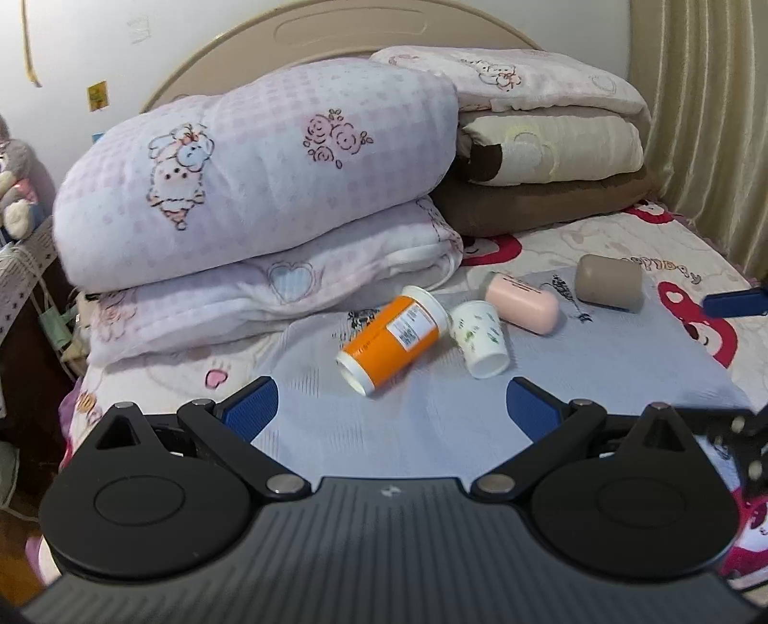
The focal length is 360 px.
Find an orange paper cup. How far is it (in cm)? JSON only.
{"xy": [412, 323], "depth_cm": 42.7}
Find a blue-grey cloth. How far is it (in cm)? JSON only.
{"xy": [438, 421], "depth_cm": 39.2}
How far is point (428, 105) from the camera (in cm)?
43.5
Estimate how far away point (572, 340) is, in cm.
46.3
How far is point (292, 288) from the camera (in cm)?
51.3
